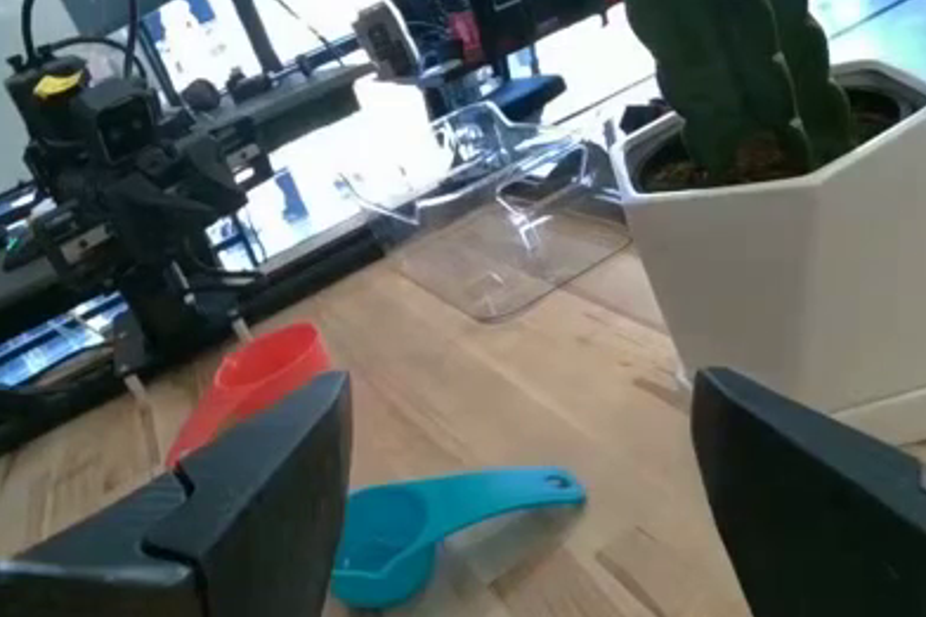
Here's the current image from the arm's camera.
Q: Should a stitched panorama frame go on the left or right edge to reveal more space on the red cup seen at (268, 369)'s side of the gripper?
A: Left
Q: From the camera's view, a person staring at the light blue cup seen at (409, 514) hears 'look at the red cup seen at (268, 369)'. Which way do they turn, left or right?
A: Left
